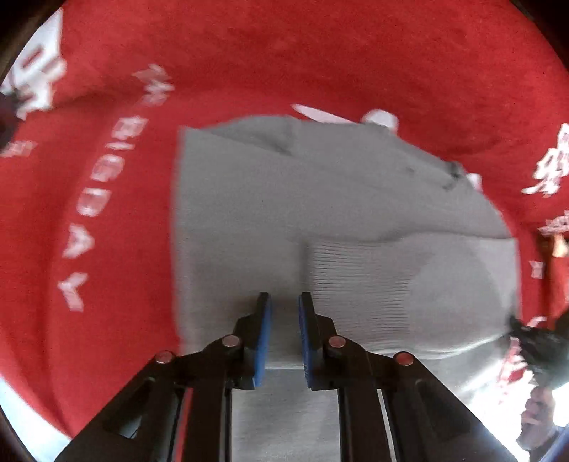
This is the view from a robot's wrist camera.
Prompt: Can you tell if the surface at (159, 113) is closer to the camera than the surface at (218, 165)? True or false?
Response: False.

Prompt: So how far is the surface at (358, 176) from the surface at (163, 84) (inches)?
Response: 9.6 inches.

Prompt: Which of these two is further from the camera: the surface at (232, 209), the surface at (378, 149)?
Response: The surface at (378, 149).

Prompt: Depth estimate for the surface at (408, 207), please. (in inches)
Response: 6.9 inches.

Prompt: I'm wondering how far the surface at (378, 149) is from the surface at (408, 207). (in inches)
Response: 2.5 inches.

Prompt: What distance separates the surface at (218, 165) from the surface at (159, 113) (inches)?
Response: 4.7 inches.

